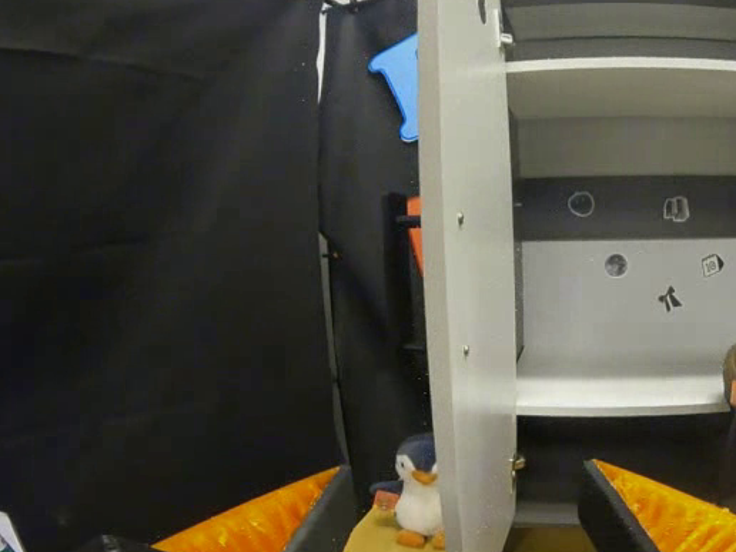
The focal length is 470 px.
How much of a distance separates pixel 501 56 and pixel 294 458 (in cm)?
103.8

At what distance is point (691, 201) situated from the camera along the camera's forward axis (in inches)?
22.94

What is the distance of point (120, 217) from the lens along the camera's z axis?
0.720 metres

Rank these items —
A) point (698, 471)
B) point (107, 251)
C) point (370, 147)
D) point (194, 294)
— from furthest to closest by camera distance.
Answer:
point (370, 147) > point (194, 294) > point (107, 251) > point (698, 471)

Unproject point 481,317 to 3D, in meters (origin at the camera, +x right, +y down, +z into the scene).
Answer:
(0.080, 0.034, 0.314)

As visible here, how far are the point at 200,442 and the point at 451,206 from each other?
0.826 metres

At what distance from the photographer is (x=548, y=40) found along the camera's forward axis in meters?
0.645

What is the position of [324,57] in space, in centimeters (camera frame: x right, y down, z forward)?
(-14.2, -64.3, 107.5)

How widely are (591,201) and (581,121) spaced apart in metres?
0.155

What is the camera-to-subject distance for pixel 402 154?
104.5cm

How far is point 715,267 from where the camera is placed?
0.576 m

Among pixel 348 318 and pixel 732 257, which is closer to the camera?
pixel 732 257

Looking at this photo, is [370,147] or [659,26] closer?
[659,26]

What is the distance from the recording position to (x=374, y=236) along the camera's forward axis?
1079mm

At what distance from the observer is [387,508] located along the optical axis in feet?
2.308

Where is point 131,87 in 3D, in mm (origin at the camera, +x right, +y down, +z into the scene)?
(-454, -376, 692)

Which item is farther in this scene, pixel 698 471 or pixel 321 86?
pixel 321 86

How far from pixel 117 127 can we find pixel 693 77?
2.889 ft

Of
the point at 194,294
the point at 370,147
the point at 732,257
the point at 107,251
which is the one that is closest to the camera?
the point at 732,257

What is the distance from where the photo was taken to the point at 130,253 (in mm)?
741

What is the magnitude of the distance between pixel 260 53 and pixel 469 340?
930mm

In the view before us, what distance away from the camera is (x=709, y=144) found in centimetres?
55.3

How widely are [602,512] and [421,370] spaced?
39.12 inches
